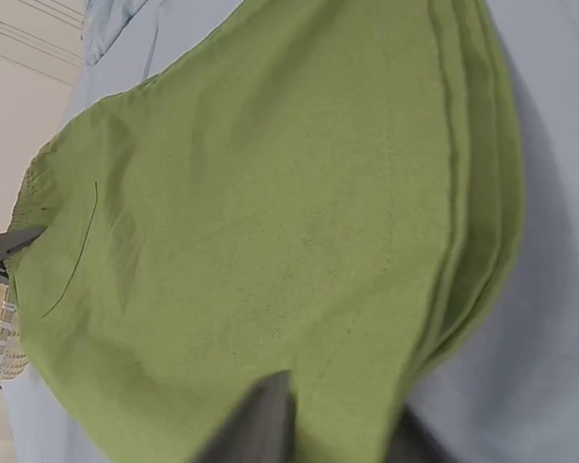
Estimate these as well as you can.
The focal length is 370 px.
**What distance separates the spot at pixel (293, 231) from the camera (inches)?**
5.2

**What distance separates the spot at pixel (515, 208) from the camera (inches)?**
3.4

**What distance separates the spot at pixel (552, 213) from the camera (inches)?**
3.3

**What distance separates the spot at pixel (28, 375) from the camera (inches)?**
22.6

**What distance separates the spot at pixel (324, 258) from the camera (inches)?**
4.6

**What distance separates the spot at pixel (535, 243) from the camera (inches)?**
3.4

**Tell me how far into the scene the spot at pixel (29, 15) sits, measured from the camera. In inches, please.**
55.3

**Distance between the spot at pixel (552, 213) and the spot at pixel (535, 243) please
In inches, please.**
0.4

